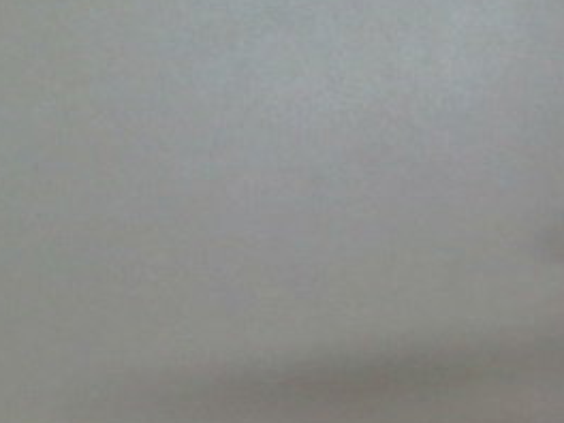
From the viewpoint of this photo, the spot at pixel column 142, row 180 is 564 mm away.
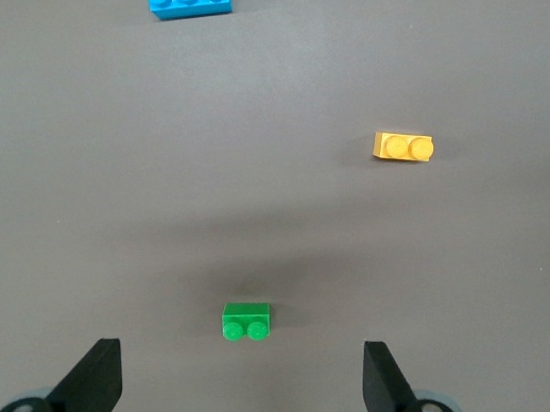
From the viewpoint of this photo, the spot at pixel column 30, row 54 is 512 mm away.
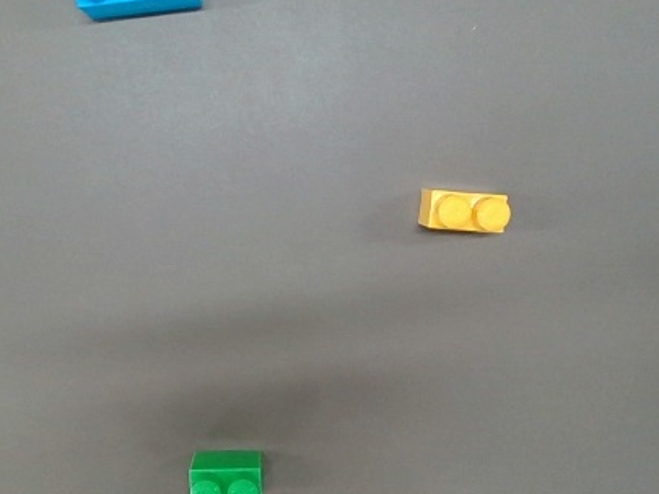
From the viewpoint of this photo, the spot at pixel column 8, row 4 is 503 mm away.
